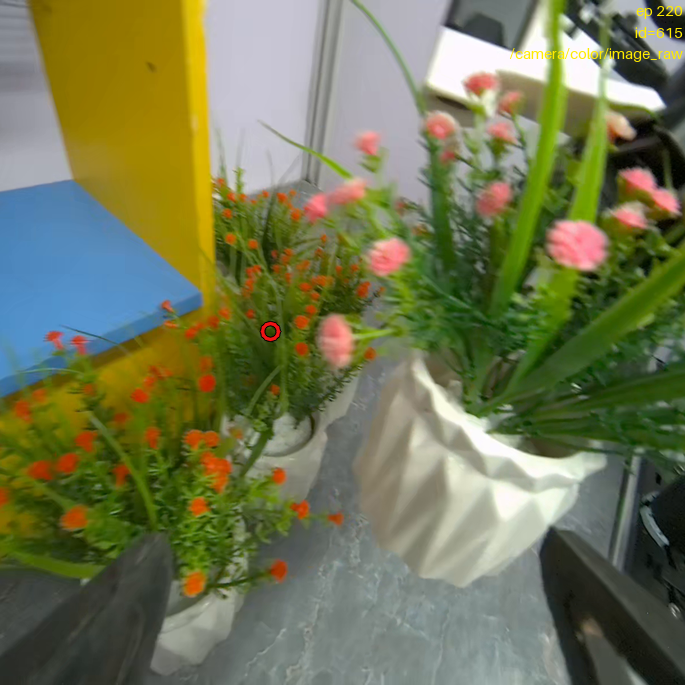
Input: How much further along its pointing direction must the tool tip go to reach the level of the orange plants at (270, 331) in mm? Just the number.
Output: 174
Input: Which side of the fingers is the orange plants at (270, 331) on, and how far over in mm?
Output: left: 53
